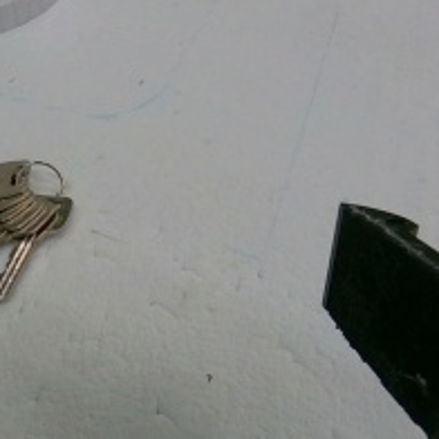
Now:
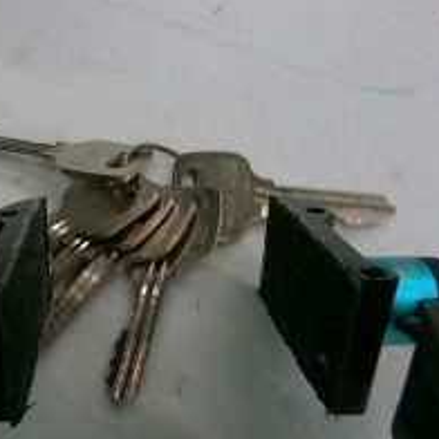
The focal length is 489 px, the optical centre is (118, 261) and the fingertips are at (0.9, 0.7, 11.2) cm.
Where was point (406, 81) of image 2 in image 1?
[111, 111]
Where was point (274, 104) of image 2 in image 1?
[40, 128]
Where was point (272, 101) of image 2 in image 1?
[39, 127]
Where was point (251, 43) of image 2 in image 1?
[30, 97]
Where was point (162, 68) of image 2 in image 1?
out of view
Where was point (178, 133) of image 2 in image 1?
out of view
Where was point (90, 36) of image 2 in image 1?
out of view
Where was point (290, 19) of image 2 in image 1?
[52, 83]
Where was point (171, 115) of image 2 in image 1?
out of view
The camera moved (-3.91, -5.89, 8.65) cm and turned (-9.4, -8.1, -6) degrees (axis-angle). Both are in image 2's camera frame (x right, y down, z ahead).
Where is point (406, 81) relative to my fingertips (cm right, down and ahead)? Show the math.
Same point in image 1: (111, 111)
Lens distortion: small
Without the rotation = (111, 111) rotated by (9.4, 8.1, 6) degrees = (204, 19)
Parallax in x = 204 − 406 = -202 px
Pixels from centre = 204 − 118 = 86 px
Depth = (focal length × move right − pixels from centre × move ahead) ÷ parallax = (489 × (-3.91) − 86 × 8.65) ÷ (-202) = (-1911.99 − 743.9) ÷ (-202) = -2655.89 ÷ (-202) = 13.1 cm
Right of the camera = (x − centre x) × depth ÷ focal length = (406 − 118) × 13.1 ÷ 489 = 7.7 cm
Down from the camera = (y − centre y) × depth ÷ focal length = (81 − 261) × 13.1 ÷ 489 = -4.8 cm
Offset = (right, down, depth) − fingertips = (7.7, -4.8, 13.1) − (0.9, 0.7, 11.2) = (6.8, -5.5, 1.9) cm
Between the fingers? no
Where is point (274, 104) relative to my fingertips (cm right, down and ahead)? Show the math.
Same point in image 1: (40, 128)
Lens distortion: small
Without the rotation = (40, 128) rotated by (9.4, 8.1, 6) degrees = (127, 35)
Parallax in x = 127 − 274 = -147 px
Pixels from centre = 127 − 118 = 9 px
Depth = (focal length × move right − pixels from centre × move ahead) ÷ parallax = (489 × (-3.91) − 9 × 8.65) ÷ (-147) = (-1911.99 − 77.85) ÷ (-147) = -1989.84 ÷ (-147) = 13.5 cm
Right of the camera = (x − centre x) × depth ÷ focal length = (274 − 118) × 13.5 ÷ 489 = 4.3 cm
Down from the camera = (y − centre y) × depth ÷ focal length = (104 − 261) × 13.5 ÷ 489 = -4.3 cm
Offset = (right, down, depth) − fingertips = (4.3, -4.3, 13.5) − (0.9, 0.7, 11.2) = (3.4, -5.0, 2.3) cm
Between the fingers? no
